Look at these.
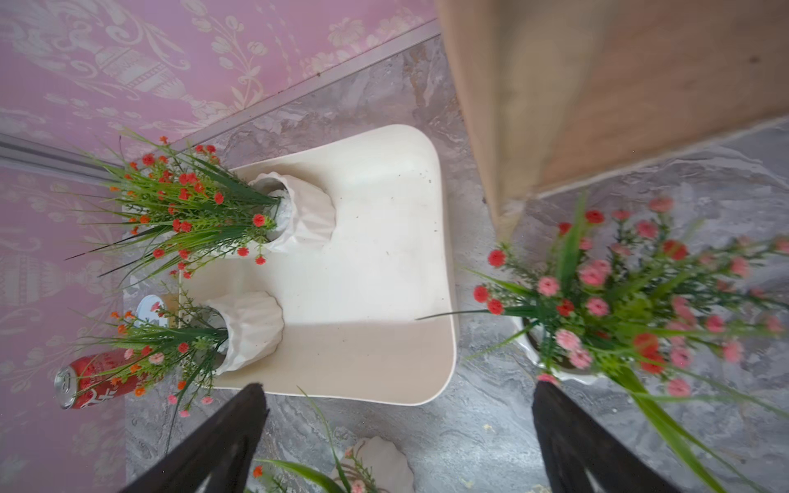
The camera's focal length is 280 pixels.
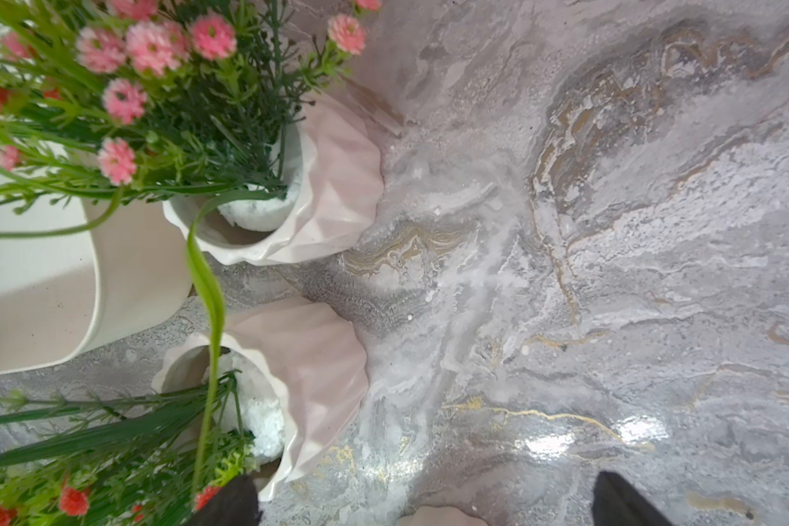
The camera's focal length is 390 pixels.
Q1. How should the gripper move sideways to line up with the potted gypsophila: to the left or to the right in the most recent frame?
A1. Left

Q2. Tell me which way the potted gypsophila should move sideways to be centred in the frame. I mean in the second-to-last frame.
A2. Left

